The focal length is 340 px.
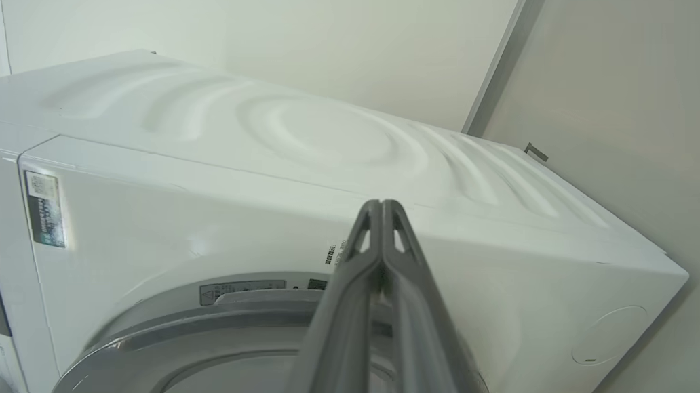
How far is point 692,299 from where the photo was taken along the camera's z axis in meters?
0.349

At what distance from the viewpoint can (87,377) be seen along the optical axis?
0.284 metres

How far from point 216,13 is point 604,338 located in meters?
0.857

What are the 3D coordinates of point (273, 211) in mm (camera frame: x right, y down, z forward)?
(-60, 11, 269)

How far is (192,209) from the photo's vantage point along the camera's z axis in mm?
264

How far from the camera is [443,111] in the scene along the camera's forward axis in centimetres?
83.3

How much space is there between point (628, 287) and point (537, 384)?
0.556 feet

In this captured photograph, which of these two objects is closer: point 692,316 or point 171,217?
point 171,217

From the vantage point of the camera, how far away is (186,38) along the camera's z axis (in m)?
0.728

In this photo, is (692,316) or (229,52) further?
(229,52)

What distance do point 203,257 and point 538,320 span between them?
0.326 meters

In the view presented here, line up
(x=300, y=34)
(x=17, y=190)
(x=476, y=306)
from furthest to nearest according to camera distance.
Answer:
(x=300, y=34), (x=476, y=306), (x=17, y=190)

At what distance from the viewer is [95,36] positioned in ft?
2.370

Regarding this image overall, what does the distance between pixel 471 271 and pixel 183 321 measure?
24.0cm

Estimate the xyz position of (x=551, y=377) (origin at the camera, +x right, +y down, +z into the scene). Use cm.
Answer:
(23.9, 21.5, 38.7)

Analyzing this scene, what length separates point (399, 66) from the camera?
0.770 metres

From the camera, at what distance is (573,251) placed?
0.983 ft

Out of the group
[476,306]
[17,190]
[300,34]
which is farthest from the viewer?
[300,34]

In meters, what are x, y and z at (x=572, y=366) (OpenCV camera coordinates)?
(0.258, 0.199, 0.377)

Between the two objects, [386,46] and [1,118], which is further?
[386,46]

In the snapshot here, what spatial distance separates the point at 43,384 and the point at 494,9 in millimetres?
949

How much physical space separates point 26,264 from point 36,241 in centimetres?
3.1

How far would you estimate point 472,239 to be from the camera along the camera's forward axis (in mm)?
282
